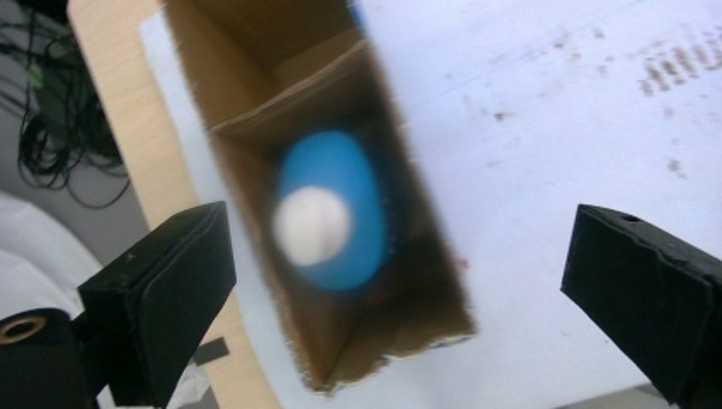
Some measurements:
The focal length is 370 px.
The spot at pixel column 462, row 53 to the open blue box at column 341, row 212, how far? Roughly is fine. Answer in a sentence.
As the crow flies, the spot at pixel column 462, row 53 to the open blue box at column 341, row 212 is 0.24 m.
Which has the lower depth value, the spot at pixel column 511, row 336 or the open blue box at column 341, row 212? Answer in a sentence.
Checking the spot at pixel column 511, row 336 against the open blue box at column 341, row 212, the one with less depth is the open blue box at column 341, row 212.
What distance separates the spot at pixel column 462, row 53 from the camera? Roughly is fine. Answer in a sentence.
The distance from the camera to the spot at pixel column 462, row 53 is 0.33 m.
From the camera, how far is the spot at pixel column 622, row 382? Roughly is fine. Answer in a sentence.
In this image, the depth of the spot at pixel column 622, row 382 is roughly 0.31 m.
